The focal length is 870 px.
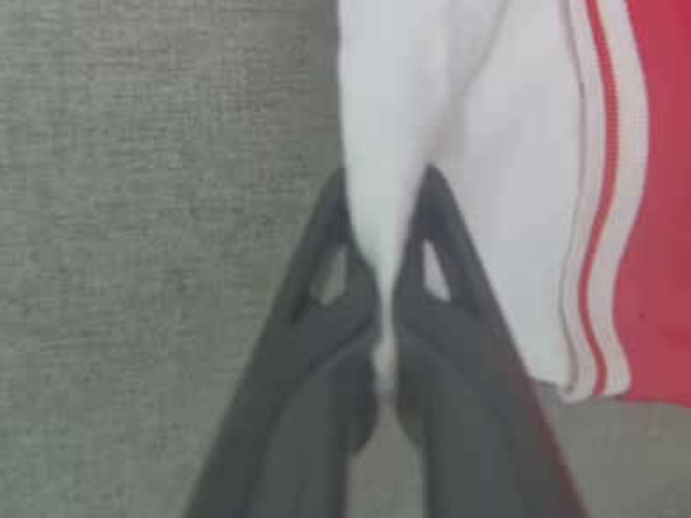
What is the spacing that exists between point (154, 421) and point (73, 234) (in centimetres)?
3.9

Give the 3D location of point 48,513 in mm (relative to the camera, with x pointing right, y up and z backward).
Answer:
(-55, -47, -175)

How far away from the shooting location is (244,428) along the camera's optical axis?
7.3cm

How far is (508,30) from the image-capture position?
0.543 feet

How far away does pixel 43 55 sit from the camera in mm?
161

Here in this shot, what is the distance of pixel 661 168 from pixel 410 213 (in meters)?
0.103

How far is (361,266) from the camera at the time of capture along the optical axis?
0.294 feet

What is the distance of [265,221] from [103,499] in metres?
0.061

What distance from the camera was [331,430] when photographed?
0.244ft

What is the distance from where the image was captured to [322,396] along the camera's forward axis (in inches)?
3.00

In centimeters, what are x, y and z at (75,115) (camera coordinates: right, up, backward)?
(-5.0, 2.7, -16.4)

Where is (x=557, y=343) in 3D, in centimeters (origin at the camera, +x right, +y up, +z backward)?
(4.4, -1.7, -18.1)

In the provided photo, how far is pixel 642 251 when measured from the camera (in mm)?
183

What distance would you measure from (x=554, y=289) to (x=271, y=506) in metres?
0.120

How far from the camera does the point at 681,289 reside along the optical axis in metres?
0.190

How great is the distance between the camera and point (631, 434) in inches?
8.04

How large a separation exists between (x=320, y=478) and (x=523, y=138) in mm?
114
